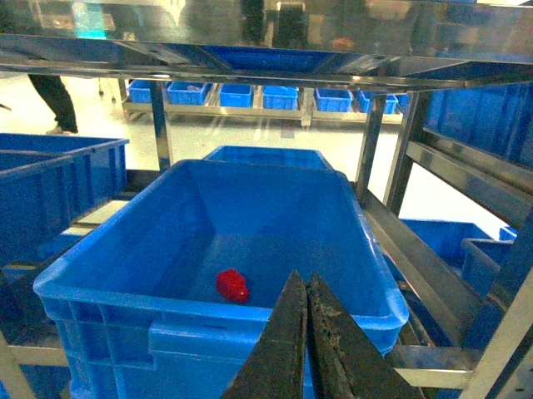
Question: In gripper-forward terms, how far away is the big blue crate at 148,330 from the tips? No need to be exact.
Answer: About 11 centimetres along the axis.

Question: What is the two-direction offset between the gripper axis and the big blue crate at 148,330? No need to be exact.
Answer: The gripper should go 11 centimetres left and 15 centimetres down.

